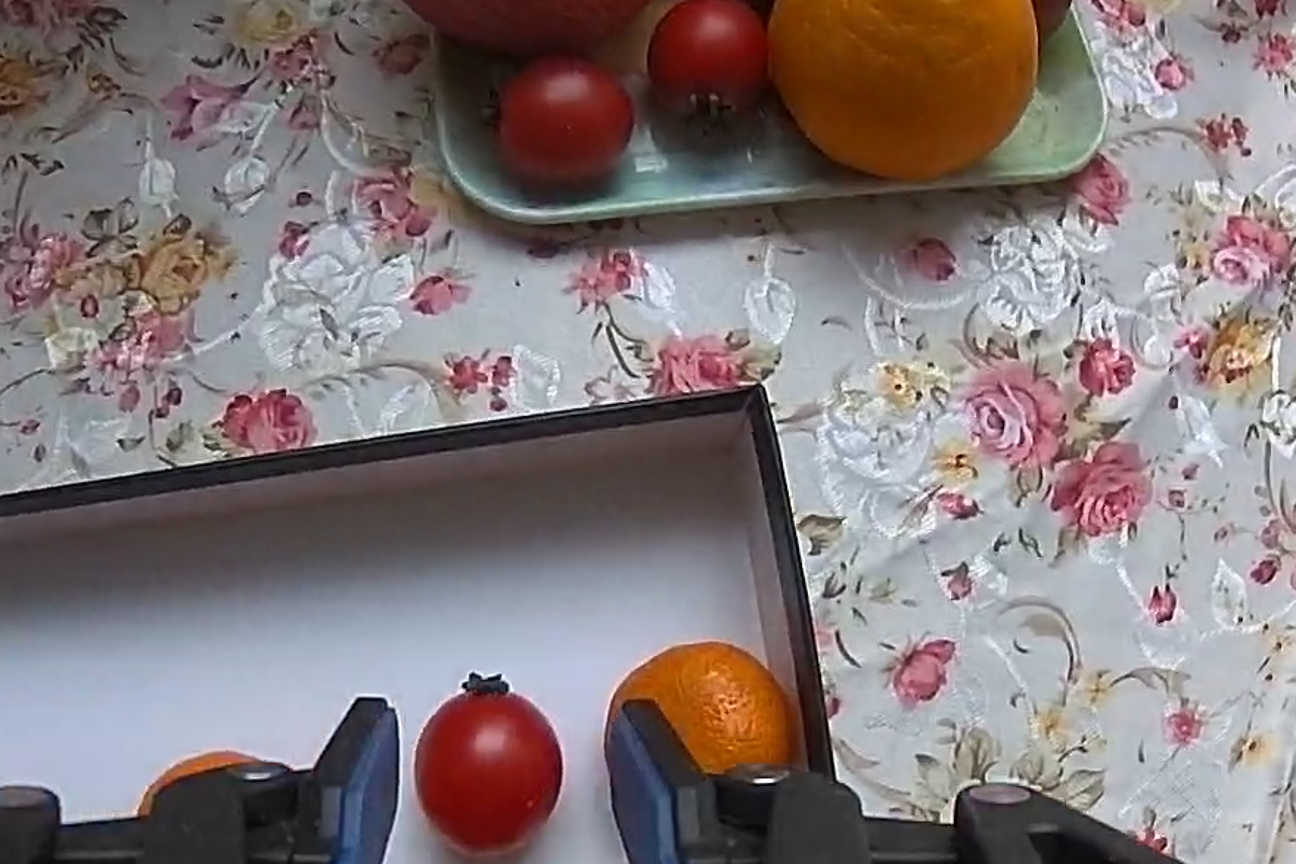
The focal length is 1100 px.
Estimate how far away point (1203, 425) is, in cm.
24.2
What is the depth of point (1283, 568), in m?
0.23
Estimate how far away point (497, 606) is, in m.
0.25
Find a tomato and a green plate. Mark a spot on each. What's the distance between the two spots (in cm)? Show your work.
Tomato: pixel (488, 773), depth ≈ 21.2 cm
Green plate: pixel (773, 168), depth ≈ 27.1 cm
Difference in the image plane ≈ 15.4 cm
Depth difference = 27.1 - 21.2 = 5.9 cm
Total distance = √(difference in the image plane² + depth difference²) = √(15.4² + 5.9²) = 16.5 cm
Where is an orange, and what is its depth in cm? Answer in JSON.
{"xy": [706, 706], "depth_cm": 20.7}
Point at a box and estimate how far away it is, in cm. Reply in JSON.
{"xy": [36, 640], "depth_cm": 25.6}
